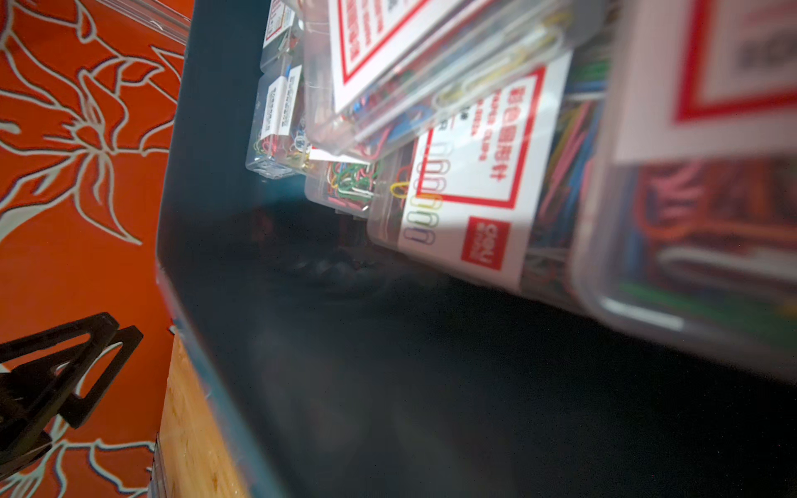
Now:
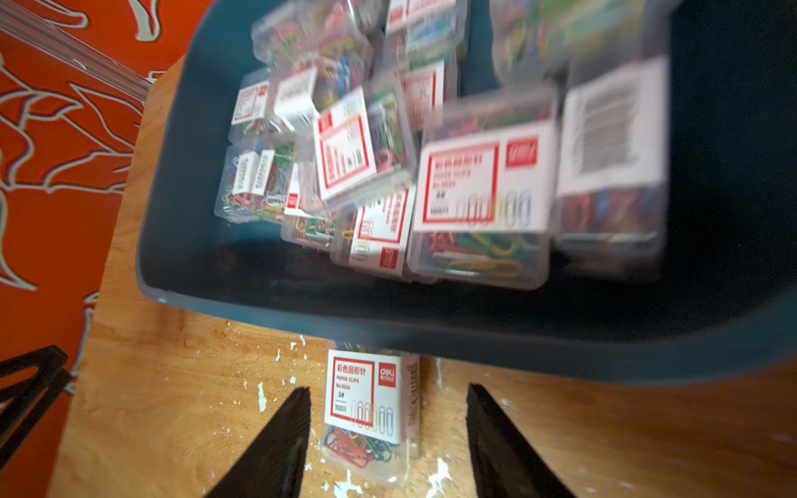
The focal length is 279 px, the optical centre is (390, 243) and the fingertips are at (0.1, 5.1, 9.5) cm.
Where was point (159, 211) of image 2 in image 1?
[179, 161]
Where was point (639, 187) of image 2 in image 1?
out of view
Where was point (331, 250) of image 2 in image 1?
[371, 219]
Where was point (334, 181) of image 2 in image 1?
[359, 63]
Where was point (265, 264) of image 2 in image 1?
[312, 235]
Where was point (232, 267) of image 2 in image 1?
[270, 237]
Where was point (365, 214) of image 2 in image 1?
[433, 145]
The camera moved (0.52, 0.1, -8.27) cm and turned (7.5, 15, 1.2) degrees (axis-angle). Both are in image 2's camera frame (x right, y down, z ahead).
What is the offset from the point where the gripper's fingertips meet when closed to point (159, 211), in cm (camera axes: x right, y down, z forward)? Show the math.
In image 1: (179, 161)
Lens distortion: small
With the camera's turn undone = (179, 161) rotated by (-7.5, -15, -1.2) degrees = (41, 188)
Shift in x = 41 - 159 = -118 px
Pixels from centre = 41 - 390 = -349 px
Depth = (focal length * move right - pixels from centre * move ahead) / shift = (279 * 0.52 - (-349) * (-8.27)) / (-118) = (145.08 - 2886.23) / (-118) = -2741.15 / (-118) = 23.2 cm
Right of the camera ~ -19.3 cm
Down from the camera ~ -2.5 cm
From the fingertips = (right, down, depth) - fingertips = (-19.3, -2.5, 23.2) - (0.1, 5.1, 9.5) = (-19.4, -7.6, 13.7) cm
Between the fingers? no
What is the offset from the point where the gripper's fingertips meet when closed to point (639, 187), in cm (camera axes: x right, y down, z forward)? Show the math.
In image 1: out of view, so can't triangulate
Depth by eye ~ 7.8 cm
Right of the camera = (x - centre x) * depth / focal length = (639 - 390) * 7.8 / 279 = 7.0 cm
Down from the camera = (y - centre y) * depth / focal length = (187 - 243) * 7.8 / 279 = -1.6 cm
From the fingertips = (right, down, depth) - fingertips = (7.0, -1.6, 7.8) - (0.1, 5.1, 9.5) = (6.9, -6.7, -1.7) cm
Between the fingers? no
